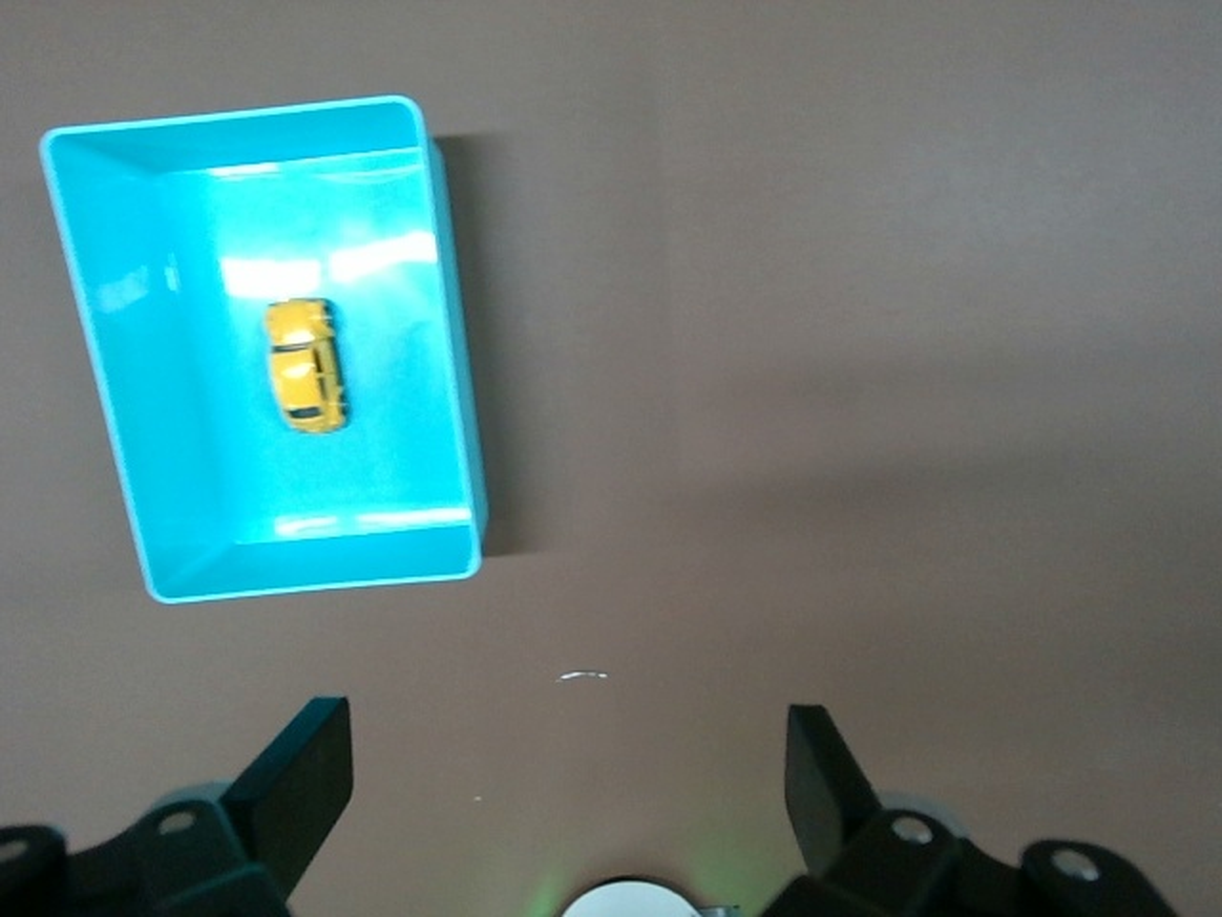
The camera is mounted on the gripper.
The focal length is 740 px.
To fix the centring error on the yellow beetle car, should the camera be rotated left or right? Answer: Left
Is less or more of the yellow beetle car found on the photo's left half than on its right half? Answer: More
